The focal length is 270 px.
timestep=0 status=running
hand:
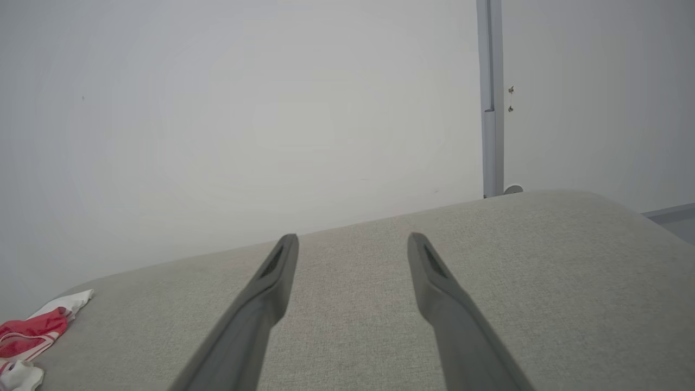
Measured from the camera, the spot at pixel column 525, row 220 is 34.0 centimetres away.
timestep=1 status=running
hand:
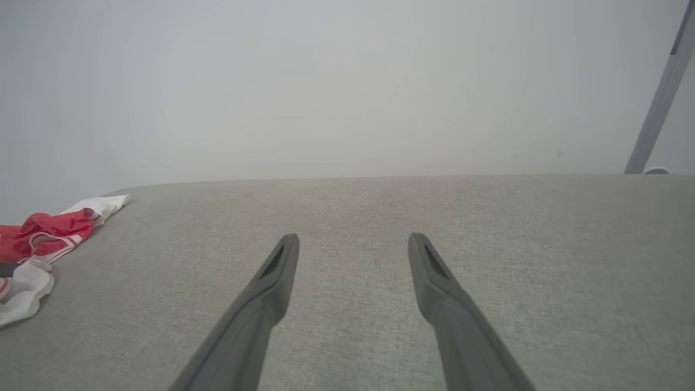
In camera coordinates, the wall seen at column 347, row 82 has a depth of 40.4 centimetres.
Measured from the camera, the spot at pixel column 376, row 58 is 38.0 centimetres away.
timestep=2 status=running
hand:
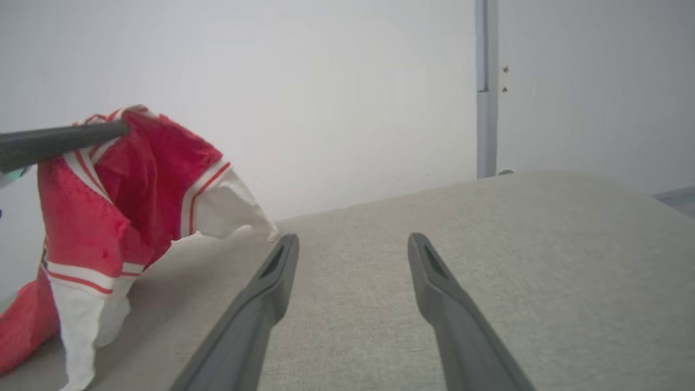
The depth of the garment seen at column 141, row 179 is 22.4 centimetres.
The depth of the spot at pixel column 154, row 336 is 25.2 centimetres.
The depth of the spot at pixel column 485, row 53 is 49.0 centimetres.
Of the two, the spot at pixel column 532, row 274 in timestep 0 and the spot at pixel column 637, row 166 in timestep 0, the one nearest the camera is the spot at pixel column 532, row 274 in timestep 0.
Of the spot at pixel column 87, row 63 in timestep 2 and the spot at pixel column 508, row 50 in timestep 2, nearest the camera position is the spot at pixel column 87, row 63 in timestep 2.
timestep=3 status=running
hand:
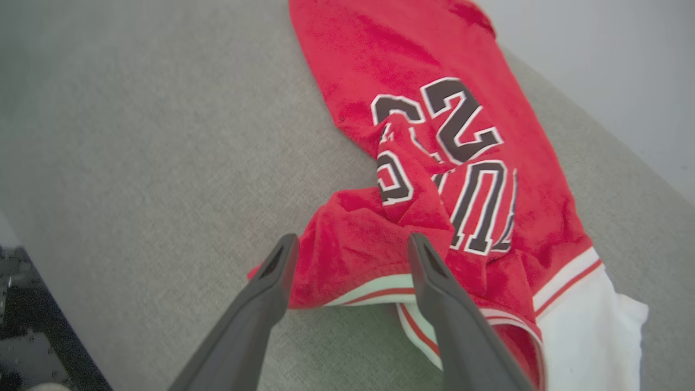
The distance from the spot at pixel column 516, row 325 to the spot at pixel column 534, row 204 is 9.5 centimetres.
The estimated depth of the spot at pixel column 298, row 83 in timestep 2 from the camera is 45.3 centimetres.
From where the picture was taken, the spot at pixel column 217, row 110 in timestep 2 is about 46.3 centimetres away.
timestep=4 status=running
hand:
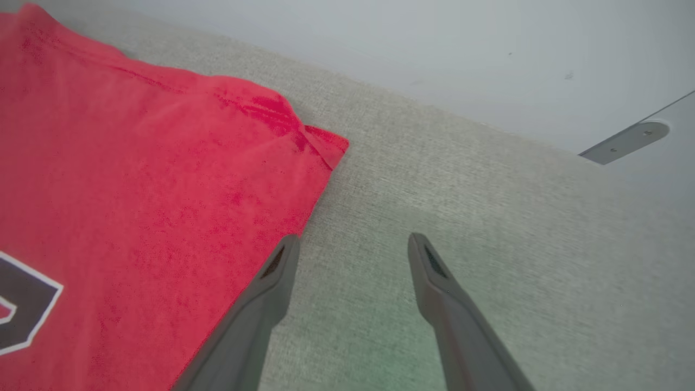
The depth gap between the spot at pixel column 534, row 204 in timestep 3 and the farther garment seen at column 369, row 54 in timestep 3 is 3.7 centimetres.
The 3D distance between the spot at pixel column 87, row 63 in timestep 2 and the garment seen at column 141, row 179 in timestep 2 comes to 36.6 centimetres.
